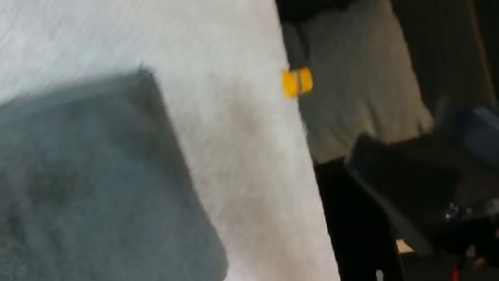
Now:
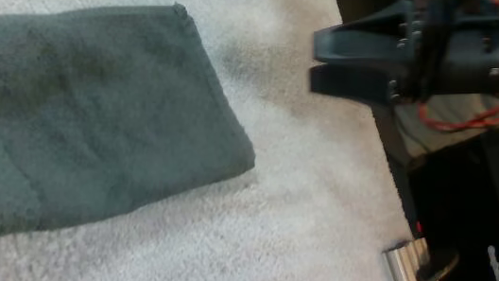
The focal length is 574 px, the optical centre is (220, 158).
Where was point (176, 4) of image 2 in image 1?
[142, 67]
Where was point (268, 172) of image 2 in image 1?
[233, 272]
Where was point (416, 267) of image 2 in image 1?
out of view
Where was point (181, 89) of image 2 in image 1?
[152, 191]
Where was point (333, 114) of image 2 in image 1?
[283, 176]
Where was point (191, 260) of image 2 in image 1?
out of view
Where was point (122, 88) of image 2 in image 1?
[84, 210]
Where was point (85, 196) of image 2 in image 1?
out of view
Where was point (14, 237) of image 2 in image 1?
out of view
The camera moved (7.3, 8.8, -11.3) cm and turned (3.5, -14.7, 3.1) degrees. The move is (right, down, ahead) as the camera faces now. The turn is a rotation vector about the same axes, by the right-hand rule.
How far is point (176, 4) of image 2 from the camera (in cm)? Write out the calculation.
Same point in image 1: (142, 67)
Lens distortion: small
Without the rotation = (142, 67) rotated by (-3.5, 14.7, -3.1) degrees = (286, 103)
Parallax in x = 286 - 176 = 110 px
Pixels from centre = 286 - 220 = 66 px
Depth = (focal length * move right - pixels from centre * move ahead) / parallax = (574 * 7.3 - 66 * (-11.3)) / 110 = (4190.2 - (-745.8)) / 110 = 4936 / 110 = 44.9 cm
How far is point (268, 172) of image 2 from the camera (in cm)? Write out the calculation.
Same point in image 1: (233, 272)
Lens distortion: small
Without the rotation = (233, 272) rotated by (-3.5, 14.7, -3.1) degrees = (394, 310)
Parallax in y = 310 - 172 = 138 px
Pixels from centre = 310 - 158 = 152 px
Depth = (focal length * move down - pixels from centre * move ahead) / parallax = (574 * 8.8 - 152 * (-11.3)) / 138 = (5051.2 - (-1717.6)) / 138 = 6768.8 / 138 = 49.0 cm
